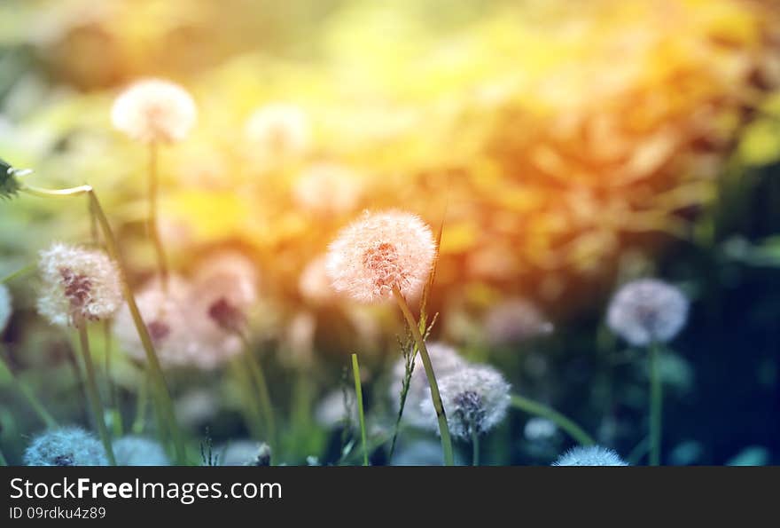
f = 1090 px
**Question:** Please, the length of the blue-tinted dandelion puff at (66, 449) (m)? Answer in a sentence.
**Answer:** The length of the blue-tinted dandelion puff at (66, 449) is about 0.039 meters.

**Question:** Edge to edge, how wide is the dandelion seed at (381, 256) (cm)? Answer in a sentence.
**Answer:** For the dandelion seed at (381, 256), the width is 4.1 centimeters.

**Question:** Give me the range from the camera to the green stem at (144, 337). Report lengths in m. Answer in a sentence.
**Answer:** From the viewpoint of this photo, the green stem at (144, 337) is 0.507 meters away.

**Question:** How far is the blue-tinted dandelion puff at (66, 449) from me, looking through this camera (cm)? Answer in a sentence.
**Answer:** Relative to the camera, the blue-tinted dandelion puff at (66, 449) sits at a depth of 52.9 centimeters.

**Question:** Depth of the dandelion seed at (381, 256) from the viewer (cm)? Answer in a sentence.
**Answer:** Along the camera's viewing axis, the dandelion seed at (381, 256) is 48.0 centimeters out.

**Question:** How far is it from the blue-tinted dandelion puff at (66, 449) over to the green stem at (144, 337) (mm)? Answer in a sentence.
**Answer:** The Euclidean distance from the blue-tinted dandelion puff at (66, 449) to the green stem at (144, 337) measures 74 millimeters.

